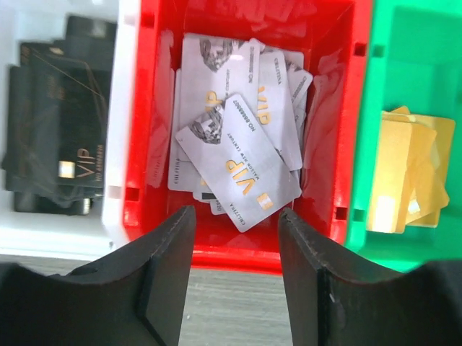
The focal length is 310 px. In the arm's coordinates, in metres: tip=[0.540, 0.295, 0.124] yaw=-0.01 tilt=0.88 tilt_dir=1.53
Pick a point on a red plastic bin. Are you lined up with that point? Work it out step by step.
Red plastic bin: at (320, 28)
Where the gripper would land if it went straight down: (231, 202)
Error right in the image ≈ 0.060 m
Error up in the image ≈ 0.121 m
Image right, in the arm's axes = (cos(yaw), sin(yaw)) = (cos(-0.01), sin(-0.01)) = (1.000, -0.010)
Image up, in the arm's axes = (-sin(yaw), cos(yaw)) = (0.010, 1.000)
Move = error right × image right + error up × image up = 0.060 × (1.000, -0.010) + 0.121 × (0.010, 1.000) = (0.061, 0.120) m
New position = tip + move = (0.540, 0.295) + (0.061, 0.120) = (0.601, 0.415) m
Distance to move = √(0.061² + 0.120²) = 0.135 m
Lined up (within 0.02 m)? 0.135 ≥ 0.02, so no
